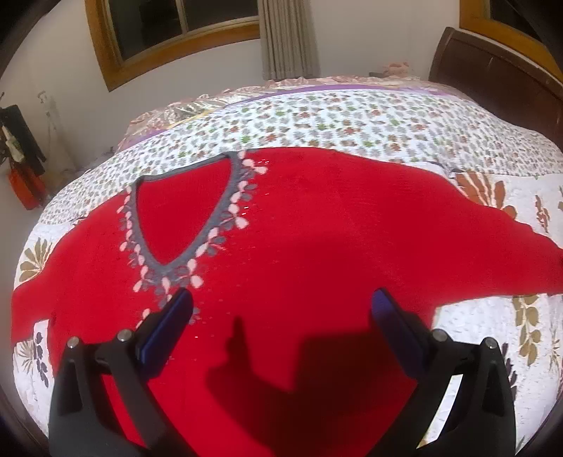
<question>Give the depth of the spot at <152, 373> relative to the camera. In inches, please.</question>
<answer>2.3 inches</answer>
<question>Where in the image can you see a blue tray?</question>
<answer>Blue tray not found</answer>
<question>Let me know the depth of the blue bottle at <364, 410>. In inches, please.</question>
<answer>Blue bottle not visible</answer>
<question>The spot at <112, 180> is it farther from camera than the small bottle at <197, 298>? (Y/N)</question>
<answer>Not in view</answer>
